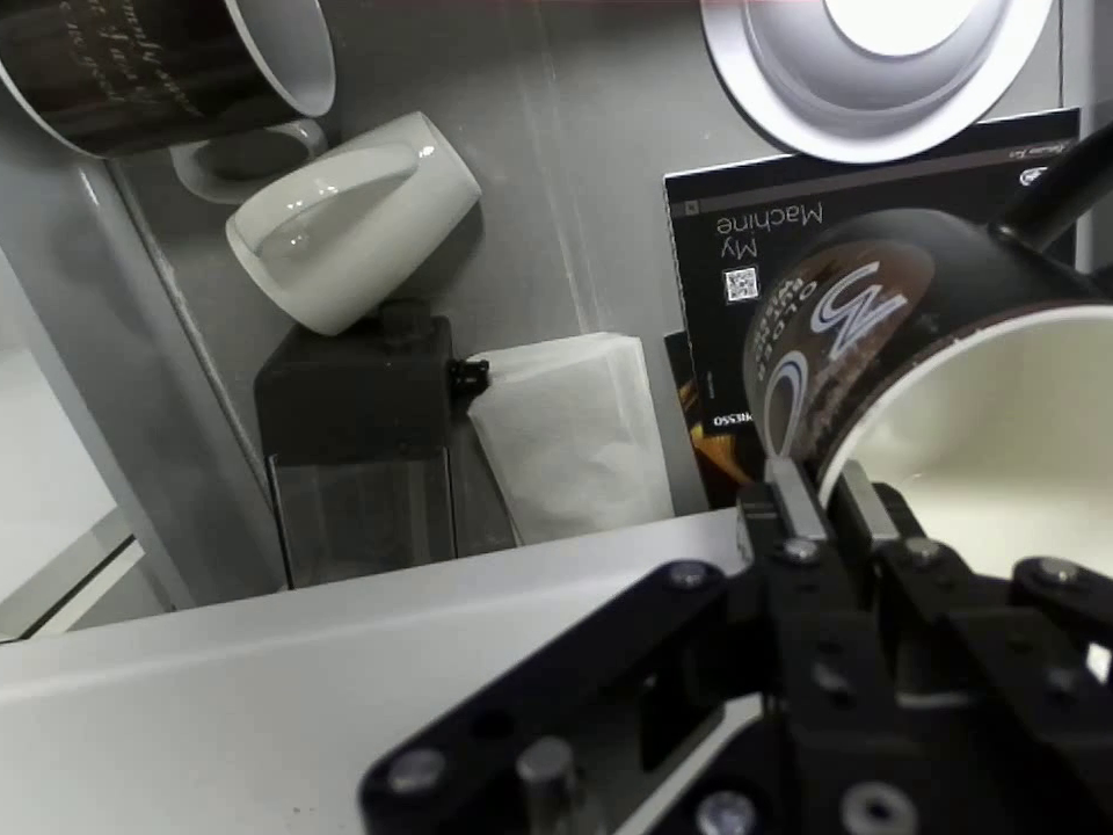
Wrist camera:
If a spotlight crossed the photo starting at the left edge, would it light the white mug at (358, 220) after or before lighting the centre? before
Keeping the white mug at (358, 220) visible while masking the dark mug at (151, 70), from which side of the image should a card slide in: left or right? left
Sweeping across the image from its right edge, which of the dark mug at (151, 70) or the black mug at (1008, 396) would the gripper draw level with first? the black mug
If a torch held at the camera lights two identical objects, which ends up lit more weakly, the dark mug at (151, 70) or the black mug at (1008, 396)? the dark mug
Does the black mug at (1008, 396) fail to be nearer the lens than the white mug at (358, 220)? no
